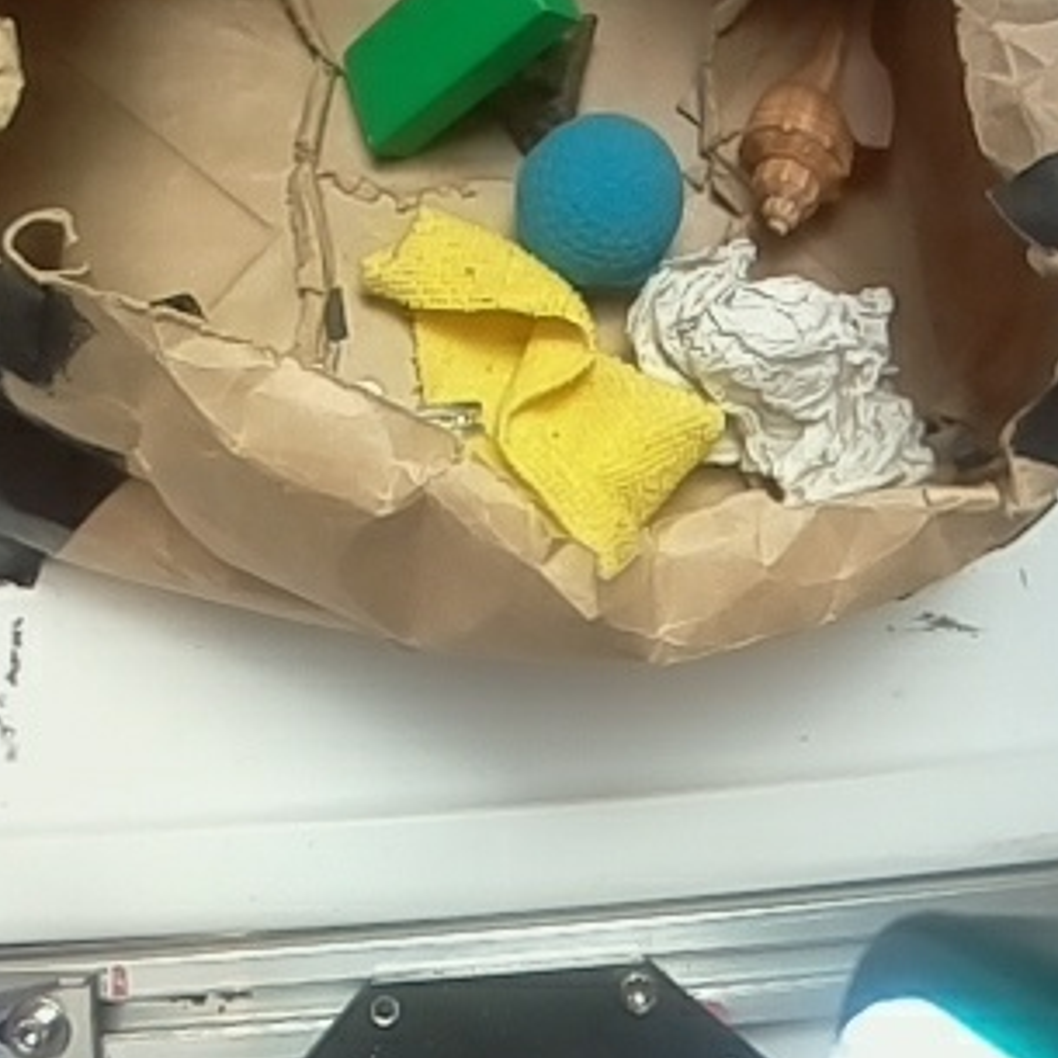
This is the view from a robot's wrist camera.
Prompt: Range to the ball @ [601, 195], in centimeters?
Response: approx. 27 centimeters

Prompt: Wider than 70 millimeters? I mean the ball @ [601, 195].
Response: no

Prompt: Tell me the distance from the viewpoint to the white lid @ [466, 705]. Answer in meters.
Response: approx. 0.29 meters

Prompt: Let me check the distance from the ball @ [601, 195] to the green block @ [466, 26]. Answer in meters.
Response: approx. 0.05 meters

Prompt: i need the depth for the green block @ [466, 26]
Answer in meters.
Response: approx. 0.27 meters

